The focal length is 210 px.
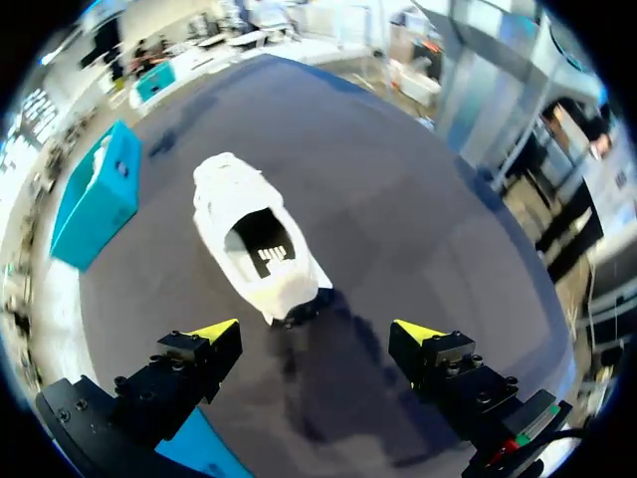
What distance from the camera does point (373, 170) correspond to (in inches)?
12.99

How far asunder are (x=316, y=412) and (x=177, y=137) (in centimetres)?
67.0

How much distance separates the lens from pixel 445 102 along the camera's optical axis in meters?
0.527

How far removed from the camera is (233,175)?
226mm

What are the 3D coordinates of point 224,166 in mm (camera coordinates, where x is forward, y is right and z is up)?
(234, -116, 97)

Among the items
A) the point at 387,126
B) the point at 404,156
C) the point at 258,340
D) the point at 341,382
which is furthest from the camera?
the point at 387,126

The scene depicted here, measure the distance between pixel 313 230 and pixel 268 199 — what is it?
99 mm

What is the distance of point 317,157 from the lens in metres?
0.348

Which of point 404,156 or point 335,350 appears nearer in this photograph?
point 335,350

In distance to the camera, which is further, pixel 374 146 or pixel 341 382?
pixel 374 146

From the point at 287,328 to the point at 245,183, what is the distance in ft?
0.587

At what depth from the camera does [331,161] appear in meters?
0.342

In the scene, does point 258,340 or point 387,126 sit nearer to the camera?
point 258,340

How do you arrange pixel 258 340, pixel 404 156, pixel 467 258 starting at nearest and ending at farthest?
1. pixel 258 340
2. pixel 467 258
3. pixel 404 156

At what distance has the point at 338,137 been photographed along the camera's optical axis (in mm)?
366

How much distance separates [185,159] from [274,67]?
0.506 m

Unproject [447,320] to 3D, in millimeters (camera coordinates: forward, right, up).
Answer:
(233, 177, -103)

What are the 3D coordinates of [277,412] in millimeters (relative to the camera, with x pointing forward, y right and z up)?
(202, -50, -216)

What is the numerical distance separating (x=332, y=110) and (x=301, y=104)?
83 mm

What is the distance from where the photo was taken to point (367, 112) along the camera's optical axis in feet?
1.308

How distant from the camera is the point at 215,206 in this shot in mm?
197

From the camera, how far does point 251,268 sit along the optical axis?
24.2 cm

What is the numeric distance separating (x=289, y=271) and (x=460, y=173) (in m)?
0.377
